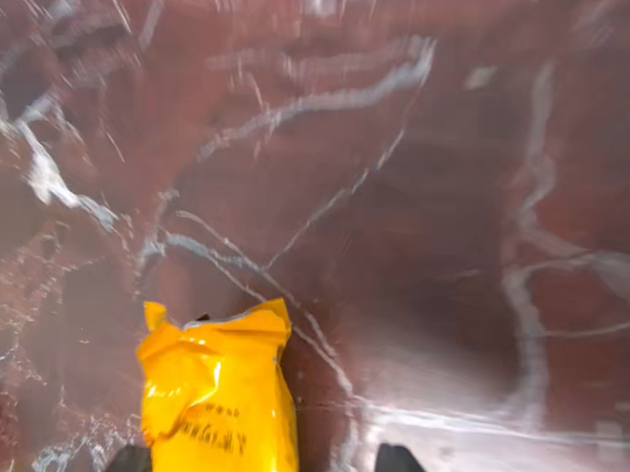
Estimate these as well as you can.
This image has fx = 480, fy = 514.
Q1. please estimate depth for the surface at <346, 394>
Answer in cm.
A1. 16.8 centimetres

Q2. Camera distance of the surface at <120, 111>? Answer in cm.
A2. 20.9 centimetres

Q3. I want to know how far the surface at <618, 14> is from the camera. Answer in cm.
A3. 13.3 centimetres

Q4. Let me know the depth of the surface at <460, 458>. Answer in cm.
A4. 15.4 centimetres

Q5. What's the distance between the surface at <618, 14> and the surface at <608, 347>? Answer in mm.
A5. 81 millimetres

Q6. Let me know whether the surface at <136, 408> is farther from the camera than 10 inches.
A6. no

